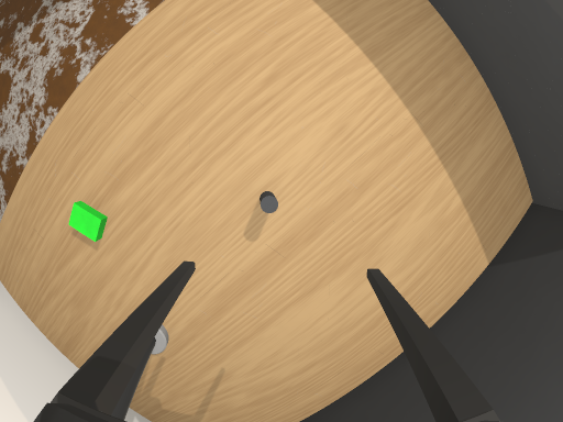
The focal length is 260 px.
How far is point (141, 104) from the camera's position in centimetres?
37.8

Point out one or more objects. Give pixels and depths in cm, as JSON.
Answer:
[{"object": "cylinder", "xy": [268, 202], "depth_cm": 37.5}, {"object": "block", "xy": [87, 221], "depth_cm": 38.0}]

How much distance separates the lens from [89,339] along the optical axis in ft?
1.473

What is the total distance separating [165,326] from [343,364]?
1.308 ft

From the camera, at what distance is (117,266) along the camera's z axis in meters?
0.426

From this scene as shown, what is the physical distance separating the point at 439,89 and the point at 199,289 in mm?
607

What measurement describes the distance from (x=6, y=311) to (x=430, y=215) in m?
1.028

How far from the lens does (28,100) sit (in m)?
0.854

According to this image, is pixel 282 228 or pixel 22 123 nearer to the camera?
pixel 282 228

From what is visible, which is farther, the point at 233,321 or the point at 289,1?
the point at 233,321

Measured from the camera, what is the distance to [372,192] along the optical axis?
0.450 m

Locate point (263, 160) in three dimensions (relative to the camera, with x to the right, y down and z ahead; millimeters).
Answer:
(-29, -81, 420)

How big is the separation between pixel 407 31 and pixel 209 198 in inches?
19.61

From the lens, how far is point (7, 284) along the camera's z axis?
399 mm

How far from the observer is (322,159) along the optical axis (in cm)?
42.9

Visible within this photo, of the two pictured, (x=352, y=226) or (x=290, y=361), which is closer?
(x=352, y=226)

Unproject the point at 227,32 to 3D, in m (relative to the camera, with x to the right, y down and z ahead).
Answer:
(-0.092, -0.303, 0.369)

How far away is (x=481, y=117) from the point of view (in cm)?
44.5
